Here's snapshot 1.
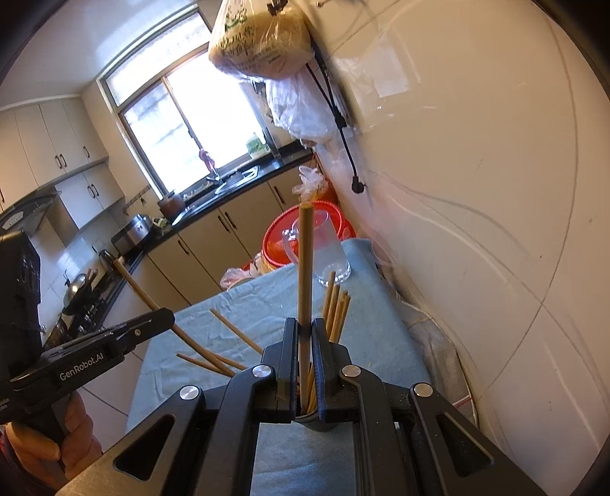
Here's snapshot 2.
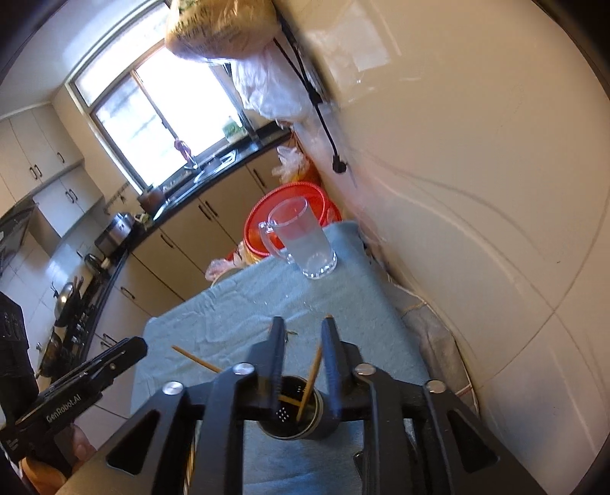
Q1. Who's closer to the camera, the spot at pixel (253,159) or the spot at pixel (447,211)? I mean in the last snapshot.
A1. The spot at pixel (447,211)

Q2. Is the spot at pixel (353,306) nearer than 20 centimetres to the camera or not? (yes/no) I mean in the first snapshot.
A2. No

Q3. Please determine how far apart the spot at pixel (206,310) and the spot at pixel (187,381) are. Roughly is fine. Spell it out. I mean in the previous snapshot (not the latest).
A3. Twenty-three centimetres

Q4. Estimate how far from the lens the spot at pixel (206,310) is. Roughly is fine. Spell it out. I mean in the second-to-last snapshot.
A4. Sixty-four centimetres

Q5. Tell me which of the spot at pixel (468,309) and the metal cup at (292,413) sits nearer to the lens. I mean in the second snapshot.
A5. The metal cup at (292,413)

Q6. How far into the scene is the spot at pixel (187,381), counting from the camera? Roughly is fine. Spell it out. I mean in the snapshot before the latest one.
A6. Forty-five centimetres

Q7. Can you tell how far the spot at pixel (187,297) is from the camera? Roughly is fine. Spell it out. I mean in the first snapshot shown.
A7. One hundred eighty-two centimetres

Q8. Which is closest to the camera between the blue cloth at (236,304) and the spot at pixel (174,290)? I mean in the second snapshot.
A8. The blue cloth at (236,304)

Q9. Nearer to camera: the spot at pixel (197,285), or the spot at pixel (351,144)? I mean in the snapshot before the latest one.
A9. The spot at pixel (351,144)

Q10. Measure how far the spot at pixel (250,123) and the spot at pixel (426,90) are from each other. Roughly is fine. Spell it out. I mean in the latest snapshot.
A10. One hundred seventy-three centimetres

